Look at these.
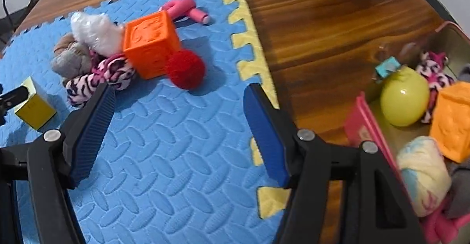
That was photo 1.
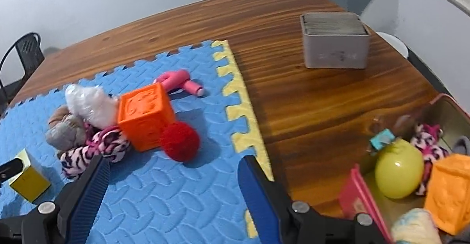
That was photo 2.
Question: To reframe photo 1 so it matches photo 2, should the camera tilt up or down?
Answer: Up.

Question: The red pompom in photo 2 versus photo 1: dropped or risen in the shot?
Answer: Dropped.

